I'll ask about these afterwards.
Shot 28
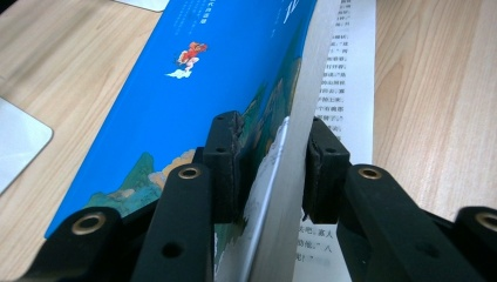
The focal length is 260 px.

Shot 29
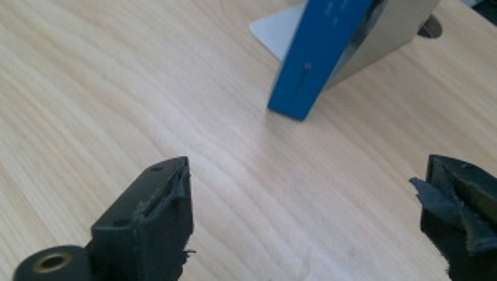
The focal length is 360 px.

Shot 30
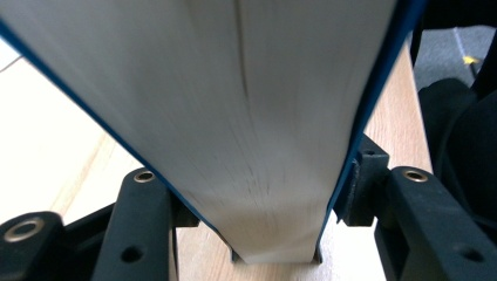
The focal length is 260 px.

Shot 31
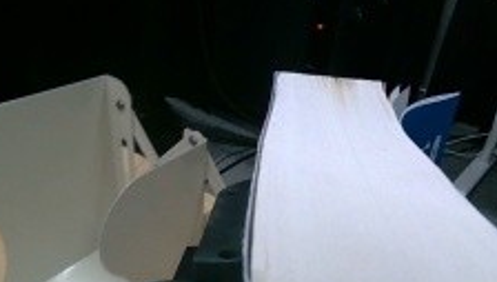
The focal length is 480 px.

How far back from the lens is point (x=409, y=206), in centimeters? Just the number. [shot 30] 6.1
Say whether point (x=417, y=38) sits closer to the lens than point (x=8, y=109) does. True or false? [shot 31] False
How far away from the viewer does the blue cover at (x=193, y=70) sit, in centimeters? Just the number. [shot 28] 17.9
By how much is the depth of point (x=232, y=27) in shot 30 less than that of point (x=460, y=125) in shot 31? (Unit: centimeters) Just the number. 194.1
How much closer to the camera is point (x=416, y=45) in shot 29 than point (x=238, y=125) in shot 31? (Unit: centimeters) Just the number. 148.5
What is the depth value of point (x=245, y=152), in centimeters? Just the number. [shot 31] 177.9
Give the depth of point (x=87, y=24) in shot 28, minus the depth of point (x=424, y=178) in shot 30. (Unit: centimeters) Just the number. 21.2
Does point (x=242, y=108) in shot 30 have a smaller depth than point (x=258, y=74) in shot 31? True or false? True
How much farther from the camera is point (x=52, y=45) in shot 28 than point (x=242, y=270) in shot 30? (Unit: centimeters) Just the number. 15.5
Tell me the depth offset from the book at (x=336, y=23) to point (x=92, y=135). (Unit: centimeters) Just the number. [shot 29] 3.5
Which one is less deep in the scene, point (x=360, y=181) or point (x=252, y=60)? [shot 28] point (x=360, y=181)
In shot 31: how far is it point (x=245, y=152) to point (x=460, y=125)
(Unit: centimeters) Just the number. 93.2
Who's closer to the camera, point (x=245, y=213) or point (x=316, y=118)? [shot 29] point (x=245, y=213)
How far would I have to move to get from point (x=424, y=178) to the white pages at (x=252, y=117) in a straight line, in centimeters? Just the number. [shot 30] 5.7
